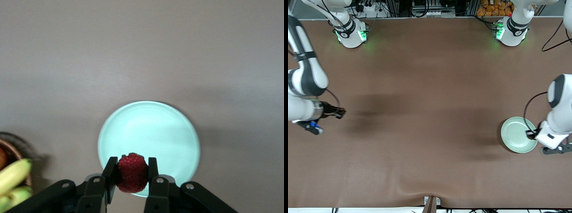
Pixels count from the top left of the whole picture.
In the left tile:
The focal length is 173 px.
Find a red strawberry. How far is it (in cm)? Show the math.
Position in the image: (132, 172)
Edge pixels: (131, 192), (132, 153)
Size in pixels = sqrt((132 - 131)**2 + (192 - 153)**2) = 39 px
Real size ~ 3.2 cm
Distance = focal length * real size / size in pixels = 173 * 3.2 / 39 = 14.2 cm
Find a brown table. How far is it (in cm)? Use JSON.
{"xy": [142, 53], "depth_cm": 34.6}
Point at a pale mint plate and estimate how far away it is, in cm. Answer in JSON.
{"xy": [151, 133], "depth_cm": 35.7}
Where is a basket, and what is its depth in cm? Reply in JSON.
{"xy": [13, 151], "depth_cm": 36.6}
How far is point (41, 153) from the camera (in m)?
0.397
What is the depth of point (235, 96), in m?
0.334
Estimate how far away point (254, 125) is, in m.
0.336
